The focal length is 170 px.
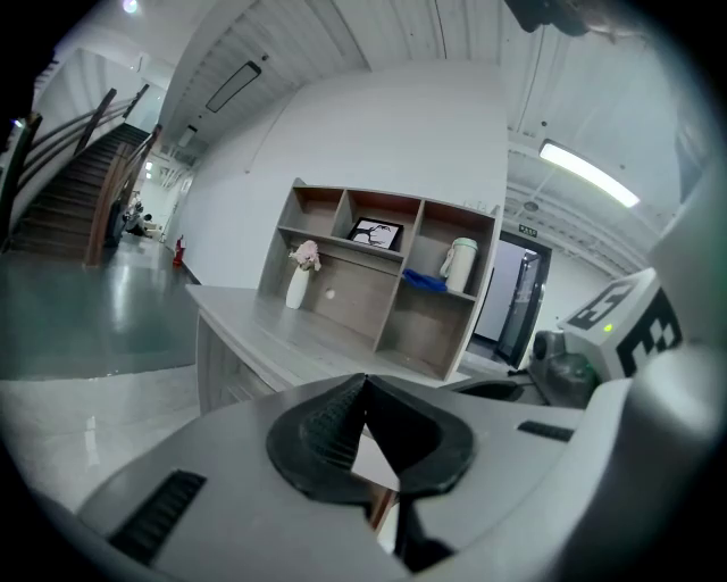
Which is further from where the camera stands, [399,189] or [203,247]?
[203,247]

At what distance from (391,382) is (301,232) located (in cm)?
70.9

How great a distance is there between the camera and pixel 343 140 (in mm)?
851

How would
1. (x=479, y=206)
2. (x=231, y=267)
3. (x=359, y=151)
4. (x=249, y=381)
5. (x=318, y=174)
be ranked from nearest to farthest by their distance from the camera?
(x=479, y=206) → (x=249, y=381) → (x=359, y=151) → (x=318, y=174) → (x=231, y=267)

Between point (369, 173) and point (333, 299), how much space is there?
25.89 inches

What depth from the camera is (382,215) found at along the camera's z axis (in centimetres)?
70.2

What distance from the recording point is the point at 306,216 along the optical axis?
33.02 inches

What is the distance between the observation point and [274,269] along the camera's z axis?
80.0 cm

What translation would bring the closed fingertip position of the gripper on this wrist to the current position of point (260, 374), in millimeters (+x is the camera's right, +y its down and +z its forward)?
(-257, 153, 254)

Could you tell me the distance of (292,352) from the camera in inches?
15.10

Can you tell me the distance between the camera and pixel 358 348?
0.549 m

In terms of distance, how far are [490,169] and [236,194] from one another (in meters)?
1.916

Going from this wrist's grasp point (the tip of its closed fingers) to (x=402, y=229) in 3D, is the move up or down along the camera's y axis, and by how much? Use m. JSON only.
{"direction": "up", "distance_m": 0.305}

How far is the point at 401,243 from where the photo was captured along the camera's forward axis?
0.668 meters

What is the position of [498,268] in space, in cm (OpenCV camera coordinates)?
(294.2, -48.0, 311.4)

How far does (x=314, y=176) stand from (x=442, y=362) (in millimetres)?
1183

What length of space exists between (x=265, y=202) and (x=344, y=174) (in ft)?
2.187

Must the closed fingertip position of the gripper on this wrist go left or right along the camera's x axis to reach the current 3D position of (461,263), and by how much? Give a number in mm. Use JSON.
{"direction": "right", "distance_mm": 327}

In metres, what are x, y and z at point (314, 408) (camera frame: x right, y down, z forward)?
(-0.020, 0.050, 0.064)

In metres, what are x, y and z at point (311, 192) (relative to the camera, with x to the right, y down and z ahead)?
(-0.236, -0.467, 0.731)

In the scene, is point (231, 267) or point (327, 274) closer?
point (327, 274)

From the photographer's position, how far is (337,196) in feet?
2.309

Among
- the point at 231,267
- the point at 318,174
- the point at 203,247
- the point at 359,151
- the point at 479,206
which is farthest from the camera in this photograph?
the point at 203,247

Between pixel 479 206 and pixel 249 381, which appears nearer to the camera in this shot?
pixel 479 206

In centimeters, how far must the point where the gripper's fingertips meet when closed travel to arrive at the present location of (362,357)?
41.1

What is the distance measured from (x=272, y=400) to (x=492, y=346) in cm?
435.3

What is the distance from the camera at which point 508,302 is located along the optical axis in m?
3.024
